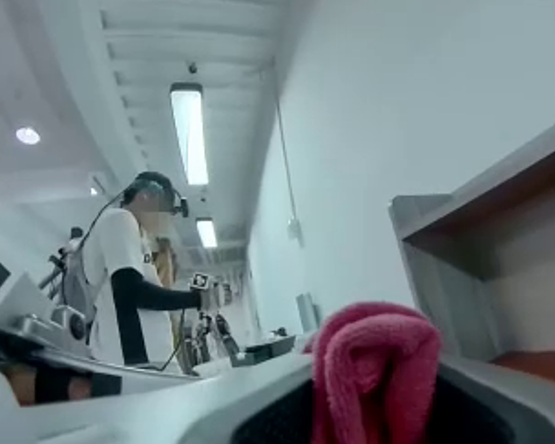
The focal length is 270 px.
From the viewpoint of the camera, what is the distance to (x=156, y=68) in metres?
1.885

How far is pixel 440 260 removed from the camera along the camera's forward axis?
331 millimetres

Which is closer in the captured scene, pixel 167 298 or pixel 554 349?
pixel 554 349

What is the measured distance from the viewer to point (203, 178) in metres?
2.591

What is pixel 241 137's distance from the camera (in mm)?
2728

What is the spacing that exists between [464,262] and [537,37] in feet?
1.105

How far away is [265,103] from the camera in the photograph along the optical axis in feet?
6.903

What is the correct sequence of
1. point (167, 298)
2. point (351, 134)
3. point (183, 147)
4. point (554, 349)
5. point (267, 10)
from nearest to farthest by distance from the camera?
point (554, 349)
point (351, 134)
point (167, 298)
point (267, 10)
point (183, 147)

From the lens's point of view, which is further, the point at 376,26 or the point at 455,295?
the point at 376,26

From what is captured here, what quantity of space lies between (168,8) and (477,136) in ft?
6.264

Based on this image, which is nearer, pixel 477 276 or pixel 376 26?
pixel 477 276

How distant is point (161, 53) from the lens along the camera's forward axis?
178.2cm

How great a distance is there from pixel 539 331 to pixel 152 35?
226.1cm

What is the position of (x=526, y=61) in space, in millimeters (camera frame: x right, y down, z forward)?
(302, -218, 226)

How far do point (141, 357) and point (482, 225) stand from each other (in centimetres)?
106.8

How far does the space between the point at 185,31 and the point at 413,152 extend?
1.825 meters

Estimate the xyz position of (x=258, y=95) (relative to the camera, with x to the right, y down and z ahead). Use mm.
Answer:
(-198, -1027, 2245)

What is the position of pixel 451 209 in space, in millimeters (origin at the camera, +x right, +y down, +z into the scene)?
(178, -13, 247)

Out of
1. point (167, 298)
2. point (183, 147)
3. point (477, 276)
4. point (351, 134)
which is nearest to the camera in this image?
point (477, 276)

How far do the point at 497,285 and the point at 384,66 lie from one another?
0.543 meters

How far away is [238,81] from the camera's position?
6.876ft

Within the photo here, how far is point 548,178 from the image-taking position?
18.1cm

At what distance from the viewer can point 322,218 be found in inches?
41.01
